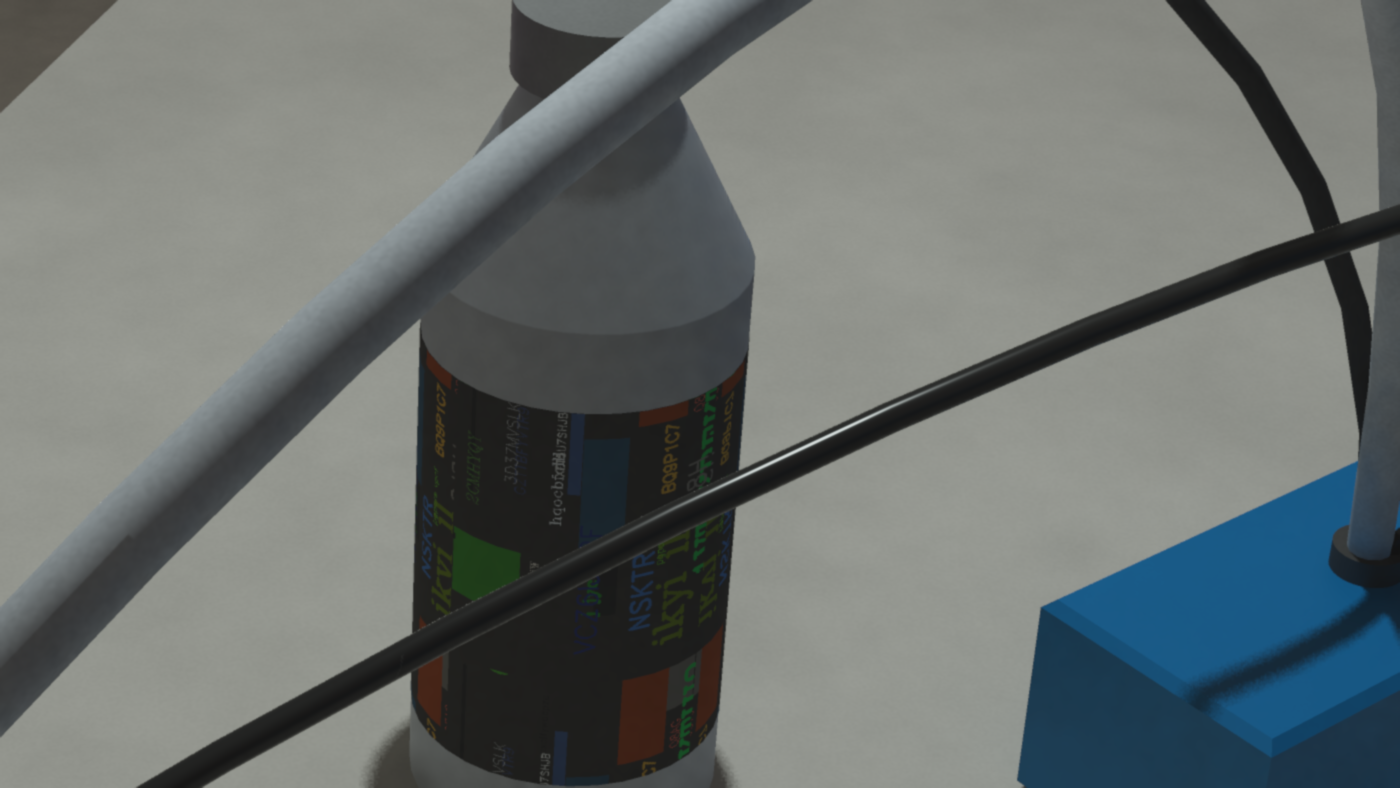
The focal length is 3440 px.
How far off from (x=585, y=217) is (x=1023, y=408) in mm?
224

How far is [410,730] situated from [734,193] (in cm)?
24.5

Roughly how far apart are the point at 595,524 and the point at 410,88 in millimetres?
324

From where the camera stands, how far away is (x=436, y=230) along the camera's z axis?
1.084 feet

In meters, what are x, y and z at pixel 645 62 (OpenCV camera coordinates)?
(-0.005, -0.033, 0.344)

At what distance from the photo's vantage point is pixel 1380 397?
0.604 metres

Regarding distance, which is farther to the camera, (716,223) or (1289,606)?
(1289,606)

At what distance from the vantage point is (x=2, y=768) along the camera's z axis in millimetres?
632

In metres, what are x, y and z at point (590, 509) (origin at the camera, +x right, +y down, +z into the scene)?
(-0.019, 0.020, 0.584)

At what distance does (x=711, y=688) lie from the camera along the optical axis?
0.624 m

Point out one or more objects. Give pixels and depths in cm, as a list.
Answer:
- bottle (579, 447): 57.7 cm

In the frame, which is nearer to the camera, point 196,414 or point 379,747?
point 196,414

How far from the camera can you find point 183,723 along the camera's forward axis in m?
0.647

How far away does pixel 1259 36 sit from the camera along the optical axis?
950 mm

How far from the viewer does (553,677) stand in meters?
0.601

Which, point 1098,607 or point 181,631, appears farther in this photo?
point 181,631

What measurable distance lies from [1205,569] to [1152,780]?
44 mm

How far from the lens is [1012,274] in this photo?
32.34 inches
